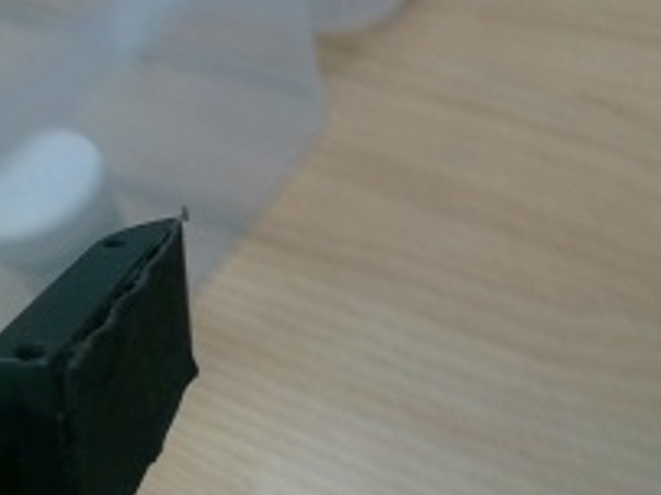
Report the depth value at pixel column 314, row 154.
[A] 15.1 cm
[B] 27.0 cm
[B] 27.0 cm
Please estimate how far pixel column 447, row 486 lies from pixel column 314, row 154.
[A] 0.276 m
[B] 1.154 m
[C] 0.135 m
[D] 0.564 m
[C] 0.135 m
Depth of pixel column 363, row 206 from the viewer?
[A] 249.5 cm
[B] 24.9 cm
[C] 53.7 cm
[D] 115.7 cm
[B] 24.9 cm
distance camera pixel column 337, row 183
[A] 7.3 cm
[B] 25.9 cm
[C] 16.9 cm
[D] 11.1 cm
[B] 25.9 cm
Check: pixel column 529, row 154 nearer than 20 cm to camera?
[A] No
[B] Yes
[A] No
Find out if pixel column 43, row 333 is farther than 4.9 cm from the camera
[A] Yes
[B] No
[A] Yes
